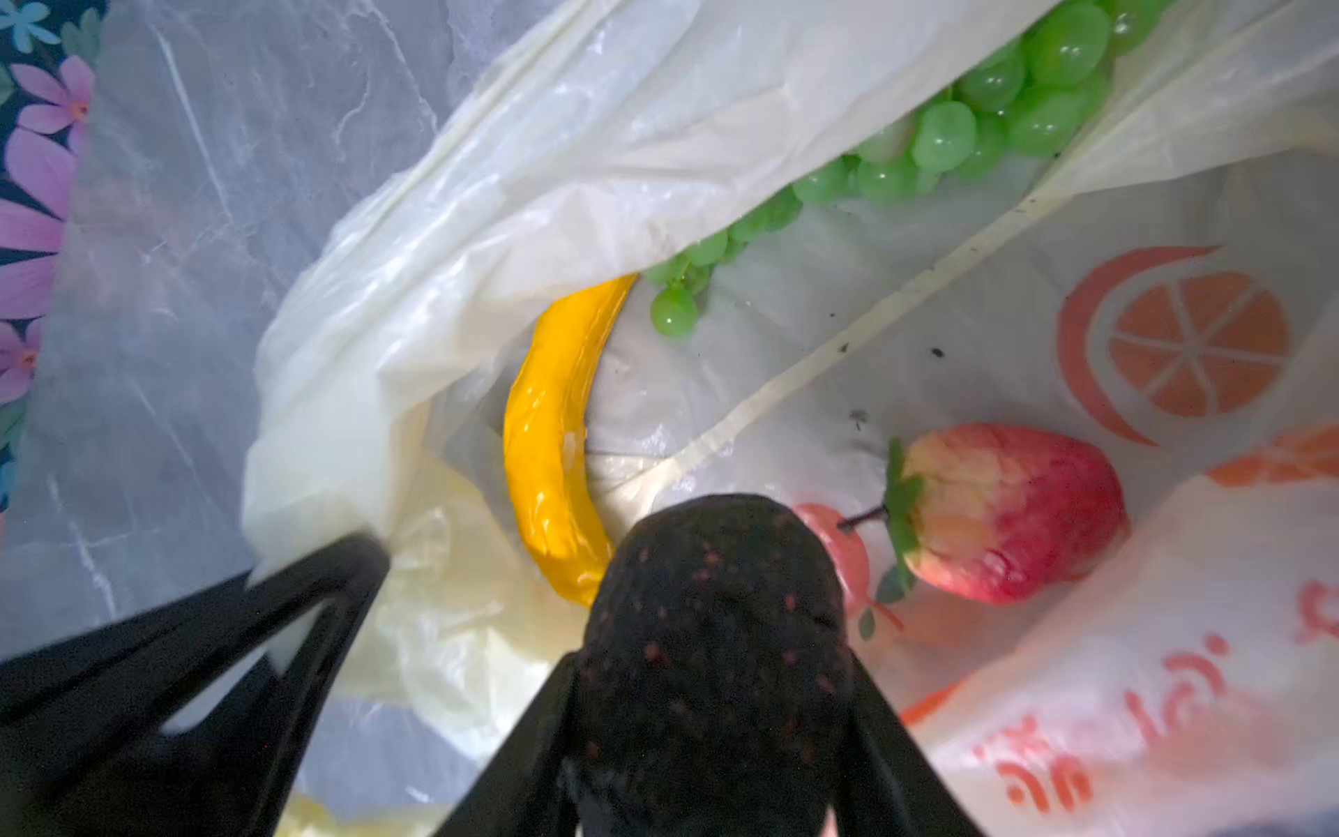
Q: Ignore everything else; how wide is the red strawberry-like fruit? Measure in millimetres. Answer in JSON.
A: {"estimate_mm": 61}
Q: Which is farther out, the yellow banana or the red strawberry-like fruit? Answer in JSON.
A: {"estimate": "yellow banana"}
